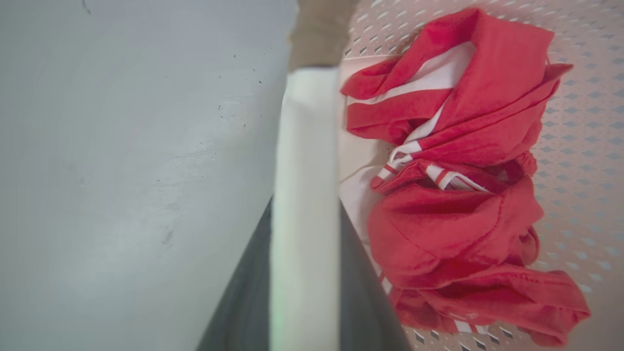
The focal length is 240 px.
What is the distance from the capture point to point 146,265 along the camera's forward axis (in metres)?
0.266

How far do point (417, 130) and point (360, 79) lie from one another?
0.066m

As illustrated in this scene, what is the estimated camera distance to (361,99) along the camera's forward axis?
0.705 ft

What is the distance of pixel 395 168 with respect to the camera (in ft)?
0.667

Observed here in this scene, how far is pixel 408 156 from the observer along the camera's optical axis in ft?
0.636

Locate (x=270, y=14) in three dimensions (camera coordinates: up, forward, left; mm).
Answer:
(187, 287, 48)

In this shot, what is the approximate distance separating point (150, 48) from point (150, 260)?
24.7 cm

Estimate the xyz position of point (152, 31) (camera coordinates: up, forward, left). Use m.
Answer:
(0.161, 0.273, 0.186)

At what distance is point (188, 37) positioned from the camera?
279 millimetres

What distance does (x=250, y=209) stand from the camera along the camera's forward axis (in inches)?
9.74

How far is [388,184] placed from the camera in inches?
8.13

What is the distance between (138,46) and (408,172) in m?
0.329

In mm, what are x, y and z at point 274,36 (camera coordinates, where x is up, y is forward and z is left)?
(155, 278, 42)

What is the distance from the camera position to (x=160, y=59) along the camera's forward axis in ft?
0.908

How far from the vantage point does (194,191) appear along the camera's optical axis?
261mm
